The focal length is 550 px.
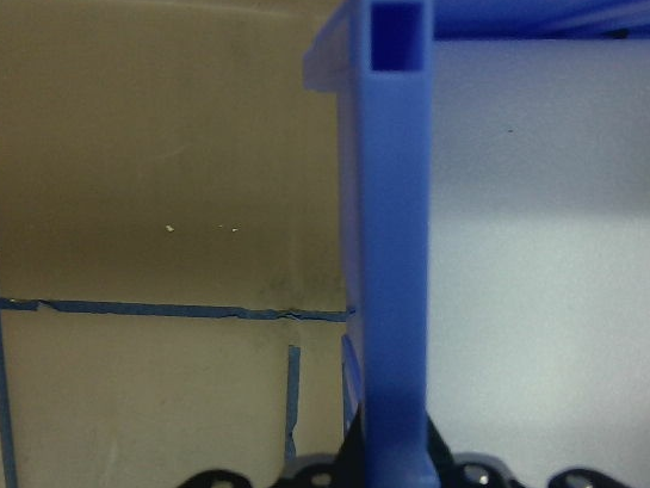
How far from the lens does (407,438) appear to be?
11.3 cm

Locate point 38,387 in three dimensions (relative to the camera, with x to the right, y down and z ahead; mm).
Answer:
(-235, 118, 467)

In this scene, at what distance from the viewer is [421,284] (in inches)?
4.14

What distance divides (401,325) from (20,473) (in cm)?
50.3

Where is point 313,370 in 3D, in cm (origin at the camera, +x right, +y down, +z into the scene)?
(-1.0, 10.7, 47.3)

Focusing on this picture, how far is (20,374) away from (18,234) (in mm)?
118

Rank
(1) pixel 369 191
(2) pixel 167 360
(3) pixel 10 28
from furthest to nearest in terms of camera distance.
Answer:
(2) pixel 167 360
(3) pixel 10 28
(1) pixel 369 191

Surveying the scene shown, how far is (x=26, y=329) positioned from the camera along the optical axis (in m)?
0.453

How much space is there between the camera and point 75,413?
1.558 ft

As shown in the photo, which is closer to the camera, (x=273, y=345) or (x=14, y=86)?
(x=14, y=86)

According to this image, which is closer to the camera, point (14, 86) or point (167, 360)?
point (14, 86)

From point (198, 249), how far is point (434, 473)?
350 millimetres

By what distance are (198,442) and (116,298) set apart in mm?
145

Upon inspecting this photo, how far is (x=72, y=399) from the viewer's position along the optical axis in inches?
18.55

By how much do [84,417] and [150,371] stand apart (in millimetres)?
71

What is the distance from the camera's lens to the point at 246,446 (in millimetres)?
490

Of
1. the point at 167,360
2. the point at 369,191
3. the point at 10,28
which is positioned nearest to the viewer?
the point at 369,191

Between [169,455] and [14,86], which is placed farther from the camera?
[169,455]

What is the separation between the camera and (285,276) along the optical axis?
0.449 m

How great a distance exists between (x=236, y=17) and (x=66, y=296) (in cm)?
25.4

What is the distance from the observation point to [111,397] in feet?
1.550

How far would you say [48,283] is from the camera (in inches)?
17.47

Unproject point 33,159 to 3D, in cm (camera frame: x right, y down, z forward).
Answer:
(-21.6, -6.3, 41.8)
